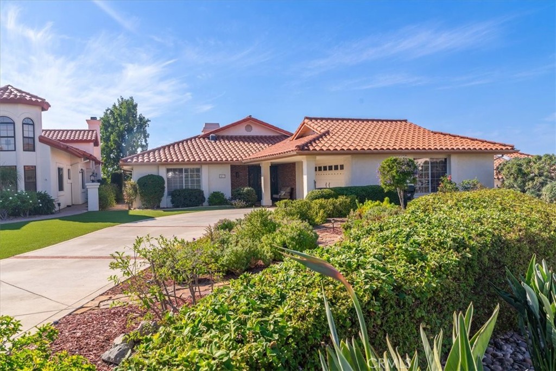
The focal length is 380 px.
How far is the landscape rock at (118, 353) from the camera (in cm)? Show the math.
Edge pixels: (107, 362), (126, 343)
Actual size ≈ 26.5 cm
Size in the image = √((126 - 107)² + (362 - 343)²) = 27 px
Depth = focal length × actual size / size in the image = 380 × 26.5 / 27 = 373.0 cm
